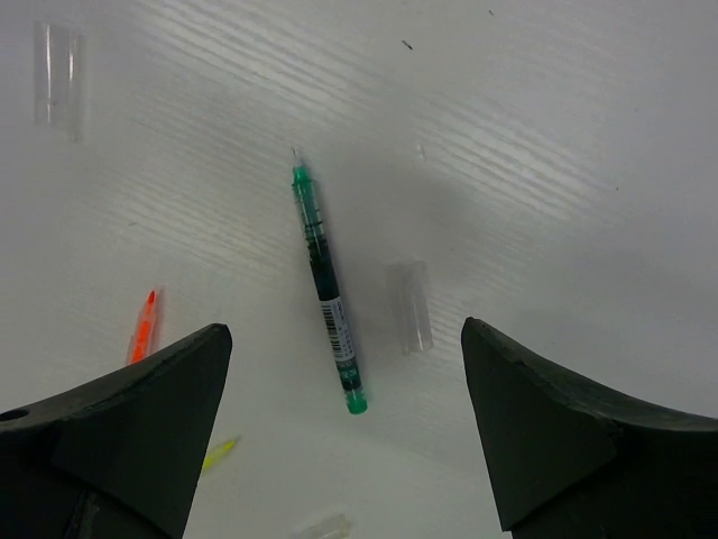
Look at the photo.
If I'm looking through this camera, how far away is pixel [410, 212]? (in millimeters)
187 millimeters.

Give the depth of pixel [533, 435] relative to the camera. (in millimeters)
91 millimeters.

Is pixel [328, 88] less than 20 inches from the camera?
Yes.

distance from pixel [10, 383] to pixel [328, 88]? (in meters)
0.219 meters.

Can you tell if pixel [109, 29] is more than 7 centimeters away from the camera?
Yes.

